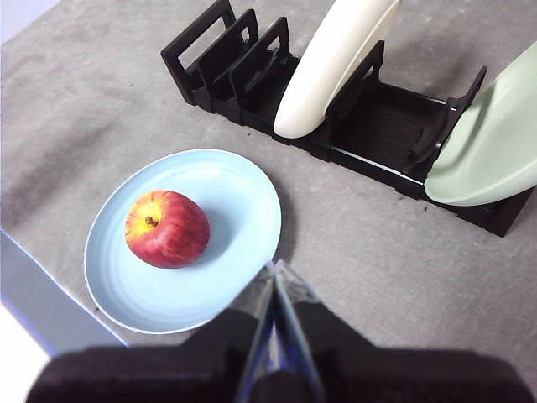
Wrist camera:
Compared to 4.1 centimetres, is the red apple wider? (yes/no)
Yes.
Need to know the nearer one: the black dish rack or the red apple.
The red apple.
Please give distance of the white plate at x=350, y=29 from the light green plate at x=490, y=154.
17.3 centimetres.
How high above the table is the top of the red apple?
7.1 centimetres.
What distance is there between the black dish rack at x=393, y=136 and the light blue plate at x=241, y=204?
17.9 centimetres.
